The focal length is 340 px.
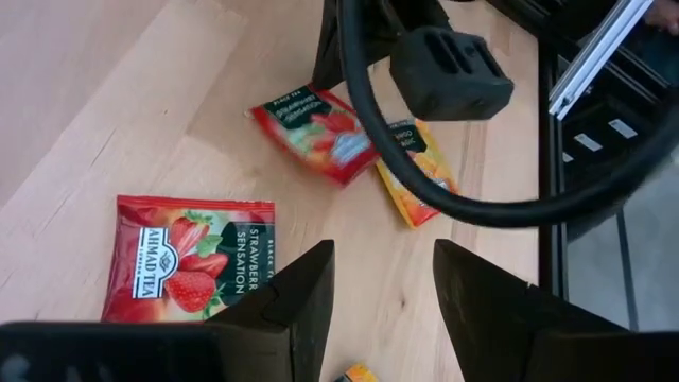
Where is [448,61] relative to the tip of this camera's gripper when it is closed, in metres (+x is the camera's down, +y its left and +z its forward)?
(-0.071, -0.031, 0.025)

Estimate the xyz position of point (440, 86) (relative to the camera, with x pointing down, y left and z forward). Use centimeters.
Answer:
(-4.1, -3.7, 13.1)

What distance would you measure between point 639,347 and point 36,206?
206 mm

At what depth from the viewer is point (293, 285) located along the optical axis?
0.240 ft

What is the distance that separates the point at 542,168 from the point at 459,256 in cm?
29.1

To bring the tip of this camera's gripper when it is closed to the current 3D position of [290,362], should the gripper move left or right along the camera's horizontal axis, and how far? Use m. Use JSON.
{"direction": "left", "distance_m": 0.021}

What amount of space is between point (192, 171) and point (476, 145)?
0.23 meters

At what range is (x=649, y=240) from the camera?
1.93 m

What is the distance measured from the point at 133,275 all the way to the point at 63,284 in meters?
0.03

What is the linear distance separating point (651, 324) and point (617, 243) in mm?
405

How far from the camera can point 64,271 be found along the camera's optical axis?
0.15 m

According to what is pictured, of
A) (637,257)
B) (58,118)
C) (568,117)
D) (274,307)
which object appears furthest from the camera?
(637,257)

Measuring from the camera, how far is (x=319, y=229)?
0.683 feet

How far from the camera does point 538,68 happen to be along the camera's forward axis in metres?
0.39

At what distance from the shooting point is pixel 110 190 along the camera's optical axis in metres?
0.17

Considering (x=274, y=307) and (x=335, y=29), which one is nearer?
(x=274, y=307)

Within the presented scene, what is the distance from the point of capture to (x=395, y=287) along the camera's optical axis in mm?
218

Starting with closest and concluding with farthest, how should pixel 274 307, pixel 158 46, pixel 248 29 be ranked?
pixel 274 307 → pixel 158 46 → pixel 248 29

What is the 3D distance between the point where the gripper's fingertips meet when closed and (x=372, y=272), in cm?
10.9

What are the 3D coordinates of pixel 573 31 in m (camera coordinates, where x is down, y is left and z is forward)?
(-0.183, -0.258, 0.380)

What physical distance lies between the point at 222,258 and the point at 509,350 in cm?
14.4

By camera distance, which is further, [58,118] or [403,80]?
[58,118]

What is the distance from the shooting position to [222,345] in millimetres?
38

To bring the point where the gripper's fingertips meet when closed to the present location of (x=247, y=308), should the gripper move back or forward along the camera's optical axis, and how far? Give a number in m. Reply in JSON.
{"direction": "back", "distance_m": 0.047}

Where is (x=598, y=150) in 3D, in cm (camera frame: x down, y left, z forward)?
(-6.5, -37.7, 50.0)

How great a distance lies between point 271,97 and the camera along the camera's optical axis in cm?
22.3
